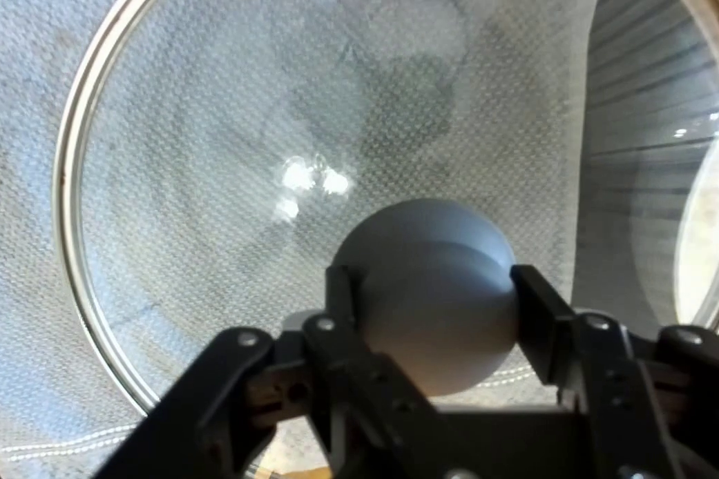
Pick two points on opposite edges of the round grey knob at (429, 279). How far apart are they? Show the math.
Actual size ≈ 6.0 cm
Edge pixels: (402, 202), (468, 388)
Size in pixels = sqrt((468 - 402)^2 + (388 - 202)^2) = 197 px
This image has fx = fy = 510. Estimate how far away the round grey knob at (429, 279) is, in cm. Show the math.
Depth = focal length * actual size / size in pixels = 510 * 6.0 / 197 = 15.5 cm
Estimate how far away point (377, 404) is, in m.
0.088
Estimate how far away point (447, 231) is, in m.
0.150
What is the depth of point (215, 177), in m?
0.278
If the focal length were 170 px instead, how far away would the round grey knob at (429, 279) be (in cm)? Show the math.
Depth = focal length * actual size / size in pixels = 170 * 6.0 / 197 = 5.2 cm
